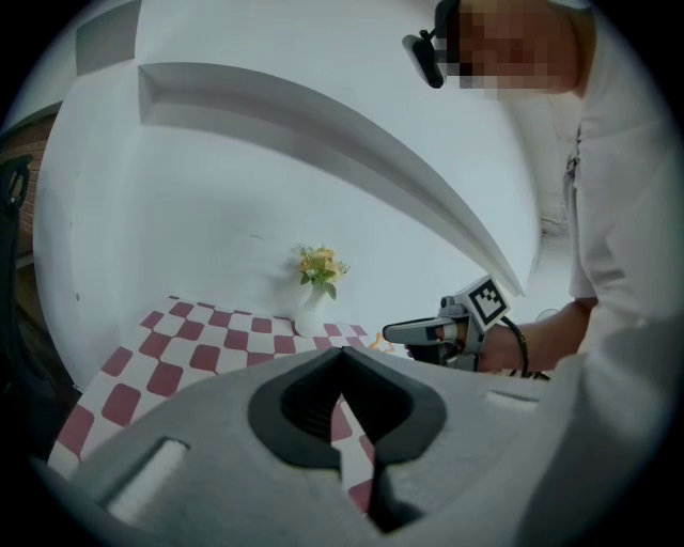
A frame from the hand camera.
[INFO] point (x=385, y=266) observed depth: 71.6 cm
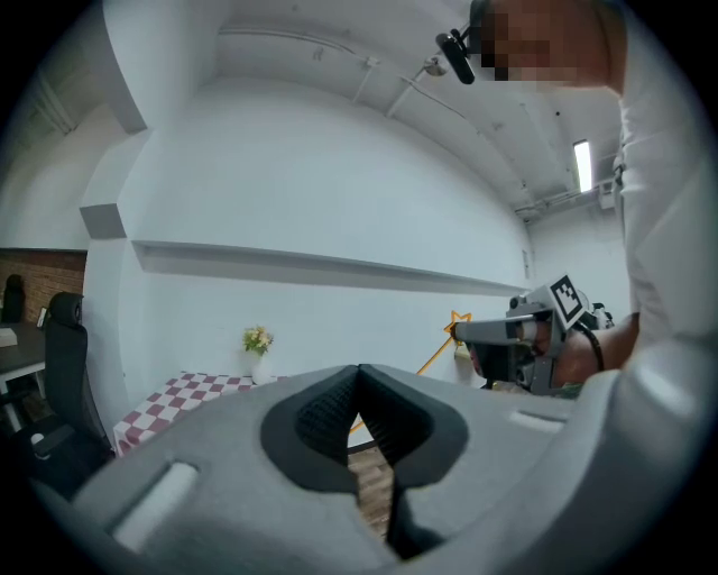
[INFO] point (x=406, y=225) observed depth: 120.3 cm
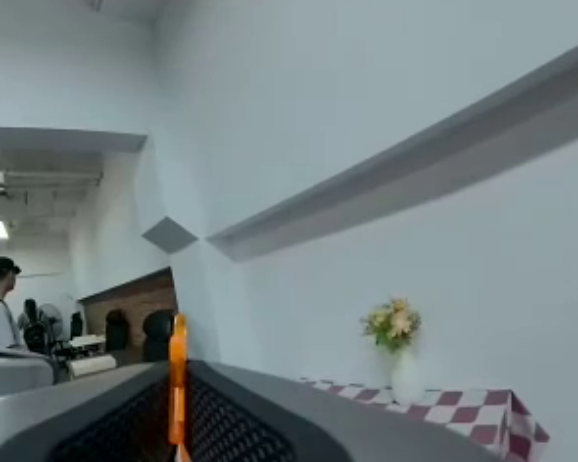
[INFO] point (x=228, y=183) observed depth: 129.8 cm
